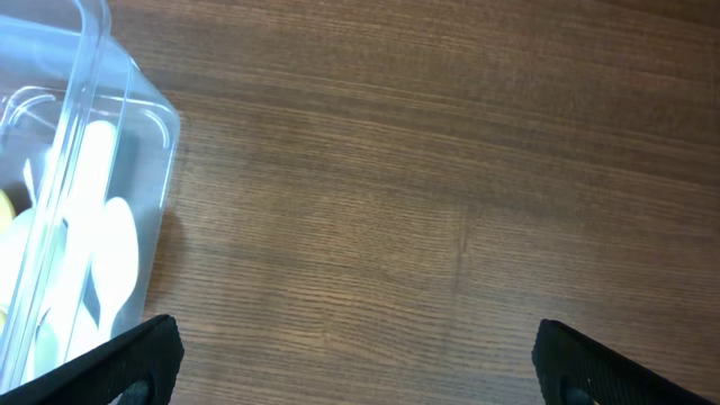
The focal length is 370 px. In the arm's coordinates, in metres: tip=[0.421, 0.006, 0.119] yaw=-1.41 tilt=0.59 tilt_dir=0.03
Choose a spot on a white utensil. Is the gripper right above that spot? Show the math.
White utensil: at (116, 257)
Where the gripper would land: (339, 292)
Offset right in the image ≈ -0.123 m
Offset up in the image ≈ 0.020 m
Image right, in the arm's axes = (cos(yaw), sin(yaw)) = (cos(-1.41), sin(-1.41)) = (0.160, -0.987)
Image up, in the arm's axes = (-sin(yaw), cos(yaw)) = (0.987, 0.160)
Move = offset right × image right + offset up × image up = -0.123 × (0.160, -0.987) + 0.020 × (0.987, 0.160) = (0.000, 0.125) m
Target = tip + move = (0.421, 0.006) + (0.000, 0.125) = (0.421, 0.131) m
Distance to move = √(0.000² + 0.125²) = 0.125 m
Lined up (within 0.02 m)? 0.125 ≥ 0.02, so no
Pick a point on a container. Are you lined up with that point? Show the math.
Container: at (53, 102)
Where the gripper would land: (339, 292)
Offset right in the image ≈ -0.181 m
Offset up in the image ≈ 0.115 m
Image right, in the arm's axes = (cos(yaw), sin(yaw)) = (cos(-1.41), sin(-1.41)) = (0.160, -0.987)
Image up, in the arm's axes = (-sin(yaw), cos(yaw)) = (0.987, 0.160)
Move = offset right × image right + offset up × image up = -0.181 × (0.160, -0.987) + 0.115 × (0.987, 0.160) = (0.085, 0.197) m
Target = tip + move = (0.421, 0.006) + (0.085, 0.197) = (0.506, 0.203) m
Distance to move = √(0.085² + 0.197²) = 0.215 m
Lined up (within 0.02 m)? 0.215 ≥ 0.02, so no
